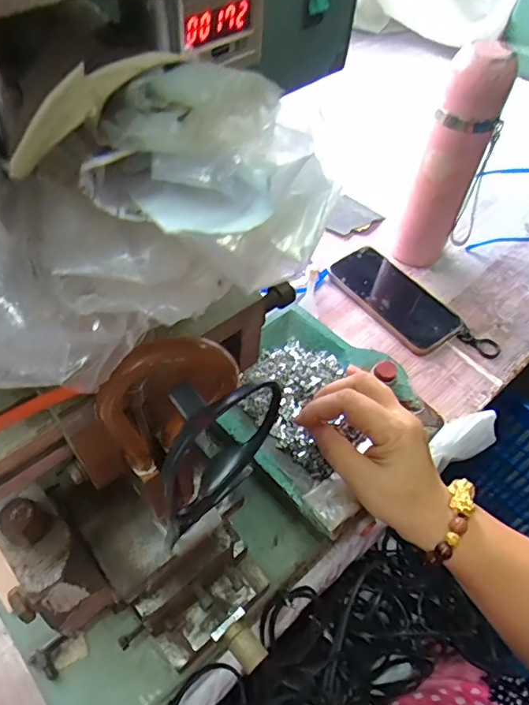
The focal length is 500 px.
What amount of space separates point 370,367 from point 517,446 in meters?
0.68

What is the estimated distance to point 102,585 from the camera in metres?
0.23

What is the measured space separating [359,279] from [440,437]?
22.0cm

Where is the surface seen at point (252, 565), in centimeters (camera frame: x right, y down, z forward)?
(-0.9, 15.6, 36.0)

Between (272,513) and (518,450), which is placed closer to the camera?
(272,513)

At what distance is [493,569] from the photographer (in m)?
0.34

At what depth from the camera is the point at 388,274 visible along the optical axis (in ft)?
2.08

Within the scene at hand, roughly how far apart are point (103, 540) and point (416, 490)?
0.21 metres

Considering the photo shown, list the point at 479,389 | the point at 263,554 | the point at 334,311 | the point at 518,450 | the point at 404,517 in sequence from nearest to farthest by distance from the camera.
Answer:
the point at 404,517 < the point at 263,554 < the point at 479,389 < the point at 334,311 < the point at 518,450

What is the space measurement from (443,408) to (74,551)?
0.40m

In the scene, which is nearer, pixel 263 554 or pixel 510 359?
pixel 263 554

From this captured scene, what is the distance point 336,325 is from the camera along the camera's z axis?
600 mm

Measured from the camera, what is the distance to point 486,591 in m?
0.34

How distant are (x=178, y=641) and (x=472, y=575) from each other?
0.21 metres

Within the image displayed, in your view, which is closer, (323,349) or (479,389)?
(323,349)

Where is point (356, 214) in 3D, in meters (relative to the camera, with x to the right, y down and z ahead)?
(0.127, -0.189, 0.697)

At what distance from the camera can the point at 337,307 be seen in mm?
609

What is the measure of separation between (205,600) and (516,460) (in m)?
0.91

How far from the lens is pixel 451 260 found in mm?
667

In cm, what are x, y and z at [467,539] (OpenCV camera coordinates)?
(13.9, 12.8, 34.1)

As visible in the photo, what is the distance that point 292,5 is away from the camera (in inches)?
9.25

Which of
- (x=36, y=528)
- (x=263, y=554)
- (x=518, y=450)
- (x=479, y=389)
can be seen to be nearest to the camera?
(x=36, y=528)

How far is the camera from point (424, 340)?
589 millimetres
